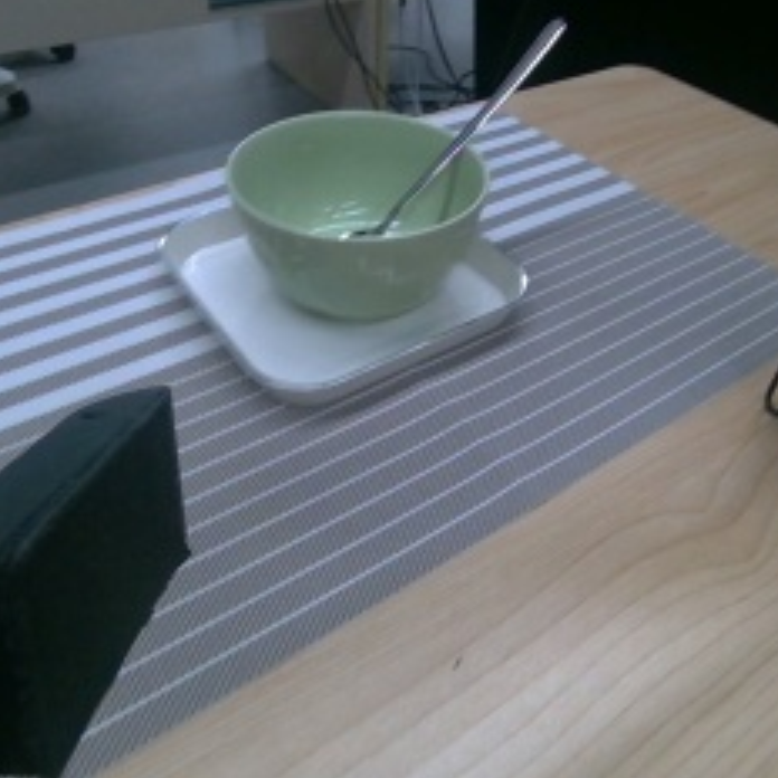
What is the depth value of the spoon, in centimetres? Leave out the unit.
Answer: 35.4
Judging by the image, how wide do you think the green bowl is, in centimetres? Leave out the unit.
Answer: 10.1
